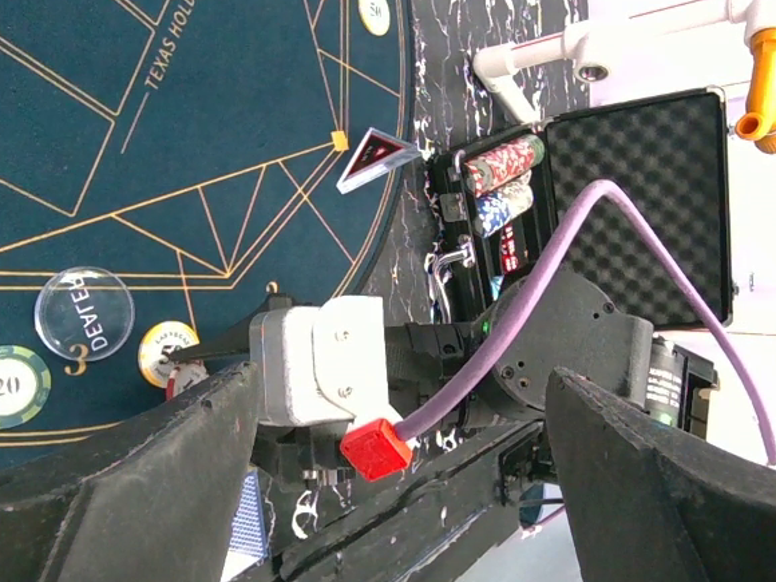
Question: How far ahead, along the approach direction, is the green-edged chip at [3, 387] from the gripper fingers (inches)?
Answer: In the gripper's forward direction, the gap from the tips to the green-edged chip at [3, 387] measures 2.5 inches.

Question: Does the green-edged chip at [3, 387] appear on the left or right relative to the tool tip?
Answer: To center on the green-edged chip at [3, 387], the arm must translate left.

